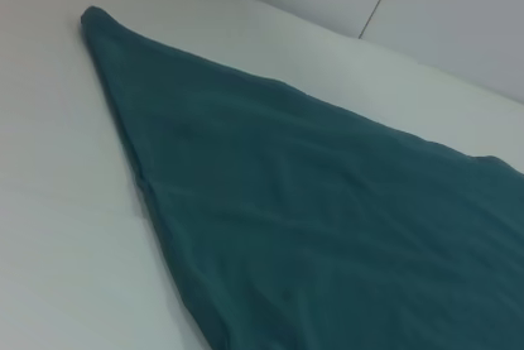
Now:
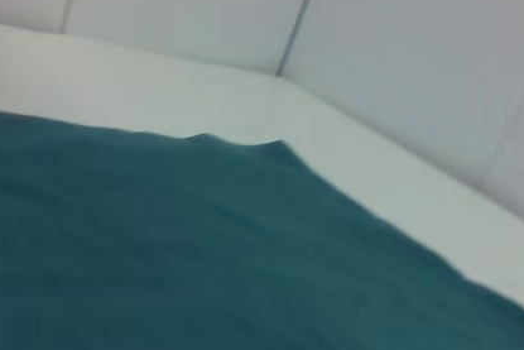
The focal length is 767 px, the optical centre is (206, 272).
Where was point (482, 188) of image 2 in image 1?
out of view
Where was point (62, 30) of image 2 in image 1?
[361, 36]
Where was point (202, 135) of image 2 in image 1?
[491, 158]
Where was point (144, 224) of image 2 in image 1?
[443, 225]
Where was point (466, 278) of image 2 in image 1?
out of view
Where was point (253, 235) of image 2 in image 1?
out of view
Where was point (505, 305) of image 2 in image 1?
out of view
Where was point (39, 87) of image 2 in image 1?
[345, 84]
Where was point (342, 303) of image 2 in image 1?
out of view
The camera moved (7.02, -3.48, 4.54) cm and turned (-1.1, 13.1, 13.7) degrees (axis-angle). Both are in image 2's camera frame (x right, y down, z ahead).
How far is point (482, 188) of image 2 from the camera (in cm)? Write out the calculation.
Match in image 1: out of view, so can't triangulate
Depth by eye: about 98.8 cm
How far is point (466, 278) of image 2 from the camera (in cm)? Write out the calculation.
Match in image 1: out of view, so can't triangulate
Depth by eye: about 65.0 cm
